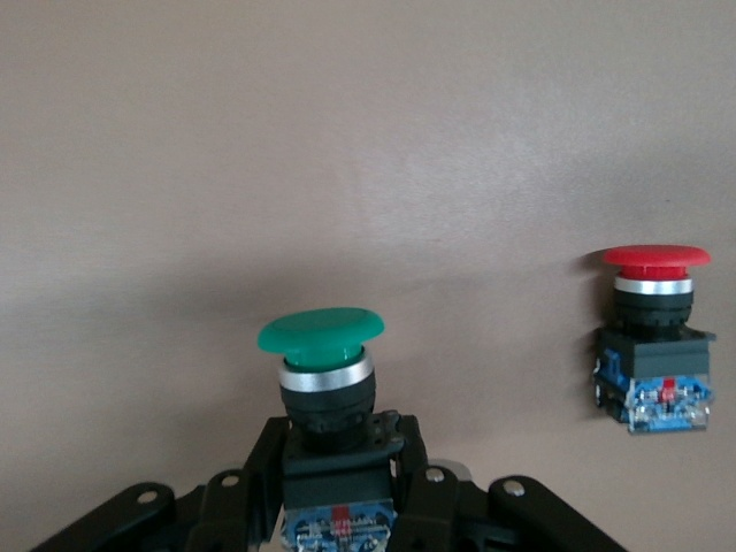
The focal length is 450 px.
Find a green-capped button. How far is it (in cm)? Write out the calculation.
Position in the image: (320, 339)
Edge pixels: (260, 347), (379, 333)
Apparent size = √((379 − 260)² + (347 − 333)²) = 120 px
True size ≈ 3.5 cm
Depth = focal length × true size ÷ apparent size = 450 × 3.5 ÷ 120 = 13.1 cm
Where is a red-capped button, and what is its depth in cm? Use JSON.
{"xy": [639, 261], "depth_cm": 18.0}
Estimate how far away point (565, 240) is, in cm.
20.1
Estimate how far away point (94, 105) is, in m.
0.189
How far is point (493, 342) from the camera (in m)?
0.204
